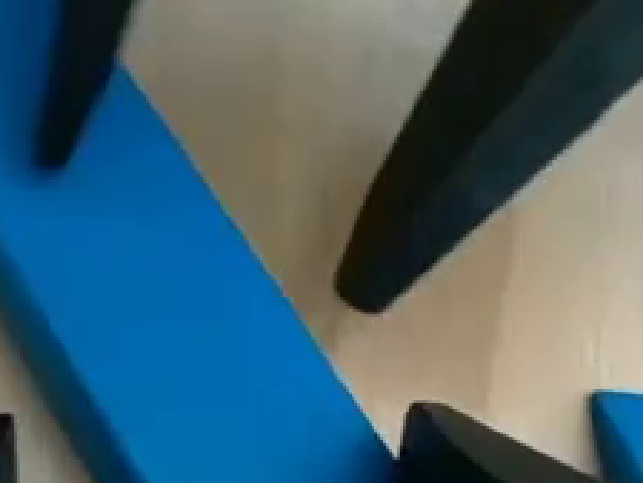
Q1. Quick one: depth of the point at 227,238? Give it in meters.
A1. 0.113

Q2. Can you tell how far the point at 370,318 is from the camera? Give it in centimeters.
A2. 12.8

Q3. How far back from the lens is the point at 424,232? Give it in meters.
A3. 0.118

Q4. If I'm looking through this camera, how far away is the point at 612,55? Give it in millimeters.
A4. 113

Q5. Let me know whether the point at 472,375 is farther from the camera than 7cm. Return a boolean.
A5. true

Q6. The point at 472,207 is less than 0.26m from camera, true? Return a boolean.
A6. true

